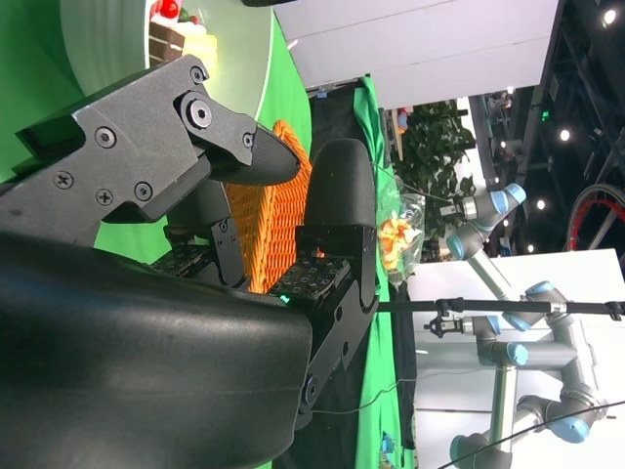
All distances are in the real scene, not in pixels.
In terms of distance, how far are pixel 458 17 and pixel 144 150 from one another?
8.737 ft

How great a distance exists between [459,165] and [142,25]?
4691 mm

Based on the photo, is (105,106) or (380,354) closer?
(105,106)

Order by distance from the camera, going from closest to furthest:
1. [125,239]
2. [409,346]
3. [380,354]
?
[125,239] < [380,354] < [409,346]

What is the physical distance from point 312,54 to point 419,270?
1.631 meters

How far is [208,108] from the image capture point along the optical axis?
11.0cm

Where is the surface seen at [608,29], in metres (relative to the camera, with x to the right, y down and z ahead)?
(2.910, -2.031, 3.752)

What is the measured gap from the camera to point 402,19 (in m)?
2.301

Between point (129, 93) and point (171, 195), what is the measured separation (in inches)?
1.05

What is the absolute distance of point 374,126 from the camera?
4.016 feet

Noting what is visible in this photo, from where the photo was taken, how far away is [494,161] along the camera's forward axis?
5.243 m

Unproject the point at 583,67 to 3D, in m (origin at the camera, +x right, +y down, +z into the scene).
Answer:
(3.030, -1.883, 4.265)

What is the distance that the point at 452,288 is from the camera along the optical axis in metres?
1.904

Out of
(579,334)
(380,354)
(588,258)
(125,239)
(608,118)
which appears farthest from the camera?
(608,118)

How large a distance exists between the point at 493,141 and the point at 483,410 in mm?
4436

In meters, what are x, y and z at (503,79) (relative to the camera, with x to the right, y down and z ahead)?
(1.306, -1.078, 2.635)

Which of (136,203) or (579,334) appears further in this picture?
(579,334)

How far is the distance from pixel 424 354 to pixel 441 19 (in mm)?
1947

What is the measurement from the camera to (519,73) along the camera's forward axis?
8.469ft

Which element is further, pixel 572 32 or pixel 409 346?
pixel 572 32

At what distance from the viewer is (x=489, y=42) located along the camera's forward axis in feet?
7.808

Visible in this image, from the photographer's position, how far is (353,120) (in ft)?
4.024

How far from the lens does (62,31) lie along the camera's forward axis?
0.275 m
